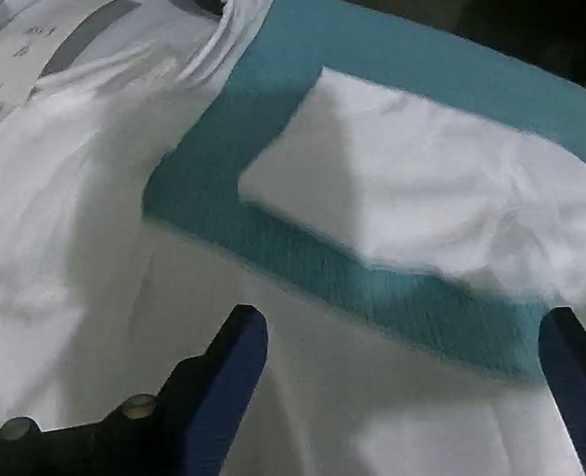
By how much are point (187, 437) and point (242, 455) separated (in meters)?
0.047

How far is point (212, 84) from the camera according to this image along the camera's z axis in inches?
6.79

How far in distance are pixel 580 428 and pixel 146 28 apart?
215 millimetres

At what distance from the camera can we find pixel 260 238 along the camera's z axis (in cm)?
14.4

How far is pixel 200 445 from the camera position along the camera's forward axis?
3.12 inches

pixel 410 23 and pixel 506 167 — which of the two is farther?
pixel 410 23

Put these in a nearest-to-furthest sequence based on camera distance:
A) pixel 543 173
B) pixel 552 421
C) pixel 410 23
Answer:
pixel 552 421 → pixel 543 173 → pixel 410 23

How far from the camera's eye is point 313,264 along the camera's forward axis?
0.459 feet

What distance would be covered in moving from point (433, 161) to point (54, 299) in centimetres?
13.6

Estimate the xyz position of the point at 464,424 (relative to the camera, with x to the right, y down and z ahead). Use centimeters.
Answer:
(4.5, 5.3, 11.6)

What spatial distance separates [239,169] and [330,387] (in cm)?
7.6

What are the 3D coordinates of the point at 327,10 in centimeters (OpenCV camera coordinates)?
(1.2, -10.3, 19.4)

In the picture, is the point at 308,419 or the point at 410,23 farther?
the point at 410,23

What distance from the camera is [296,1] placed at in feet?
0.648

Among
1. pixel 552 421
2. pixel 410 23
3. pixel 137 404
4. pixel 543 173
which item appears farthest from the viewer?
pixel 410 23

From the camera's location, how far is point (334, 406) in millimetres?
121

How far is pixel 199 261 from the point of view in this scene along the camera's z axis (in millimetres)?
141

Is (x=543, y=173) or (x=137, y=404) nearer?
(x=137, y=404)

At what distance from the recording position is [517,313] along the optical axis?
130 mm

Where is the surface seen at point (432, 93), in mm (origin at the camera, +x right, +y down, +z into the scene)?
(54, -57, 170)

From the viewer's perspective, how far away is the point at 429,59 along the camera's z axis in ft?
0.588

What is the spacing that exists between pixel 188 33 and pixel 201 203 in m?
0.087
